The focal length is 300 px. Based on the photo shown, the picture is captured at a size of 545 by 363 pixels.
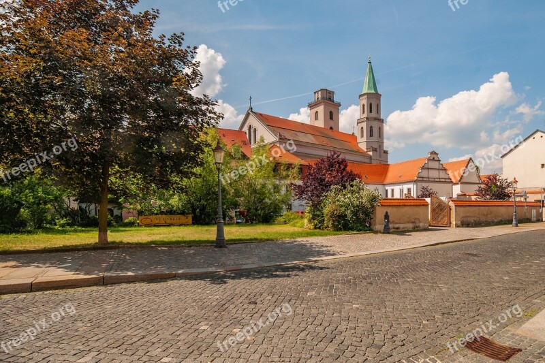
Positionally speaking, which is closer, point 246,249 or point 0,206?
point 246,249

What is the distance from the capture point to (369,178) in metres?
52.9

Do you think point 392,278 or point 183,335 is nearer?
point 183,335

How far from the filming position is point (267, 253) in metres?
10.9

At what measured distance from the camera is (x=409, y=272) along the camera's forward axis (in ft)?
26.2

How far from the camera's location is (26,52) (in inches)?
355

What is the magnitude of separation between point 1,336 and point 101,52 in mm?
8266

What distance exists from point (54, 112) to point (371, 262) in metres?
10.6

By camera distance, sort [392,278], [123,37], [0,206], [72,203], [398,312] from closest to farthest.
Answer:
[398,312] < [392,278] < [123,37] < [0,206] < [72,203]

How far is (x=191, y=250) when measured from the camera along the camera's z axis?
11.2 meters

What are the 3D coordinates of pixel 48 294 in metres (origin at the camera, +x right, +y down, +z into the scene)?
(-4.60, 2.32, 6.23)

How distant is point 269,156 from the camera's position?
90.4 feet

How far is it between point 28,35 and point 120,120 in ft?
10.9

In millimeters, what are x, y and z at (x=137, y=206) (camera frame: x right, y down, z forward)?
(-9545, 1788, 21531)

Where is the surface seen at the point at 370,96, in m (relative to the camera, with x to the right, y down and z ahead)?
(24.98, -21.60, 77.00)

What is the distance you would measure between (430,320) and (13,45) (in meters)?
13.0

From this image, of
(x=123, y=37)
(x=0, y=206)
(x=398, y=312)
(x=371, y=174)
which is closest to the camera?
(x=398, y=312)

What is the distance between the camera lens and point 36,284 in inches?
257

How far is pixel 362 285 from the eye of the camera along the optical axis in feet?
21.9

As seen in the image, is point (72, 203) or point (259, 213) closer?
point (72, 203)

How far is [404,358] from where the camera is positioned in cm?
363

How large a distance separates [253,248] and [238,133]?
4326 centimetres

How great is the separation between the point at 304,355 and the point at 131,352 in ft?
6.94
